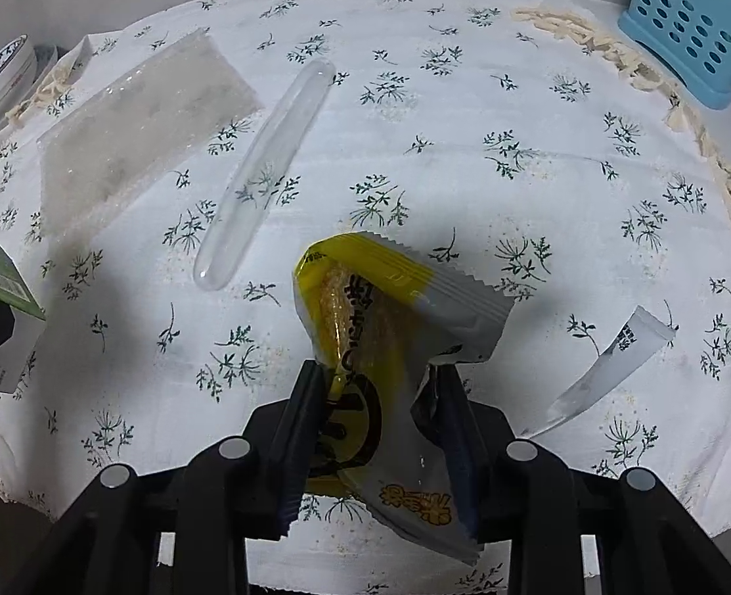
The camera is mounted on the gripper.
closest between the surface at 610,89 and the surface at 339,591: The surface at 339,591.
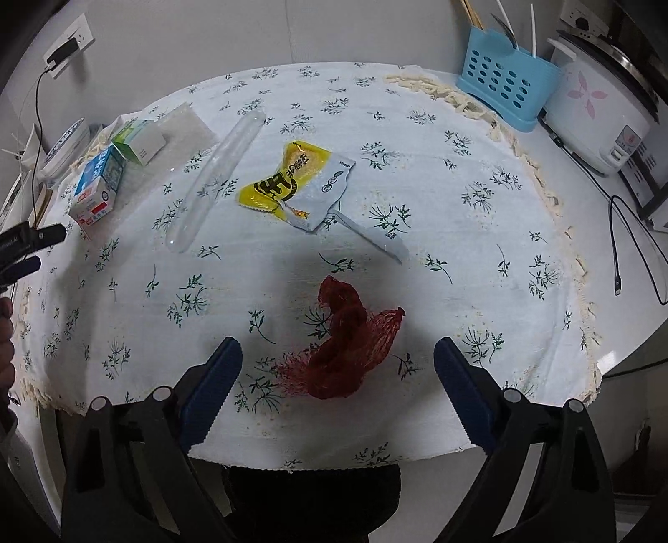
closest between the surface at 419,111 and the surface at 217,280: The surface at 217,280.
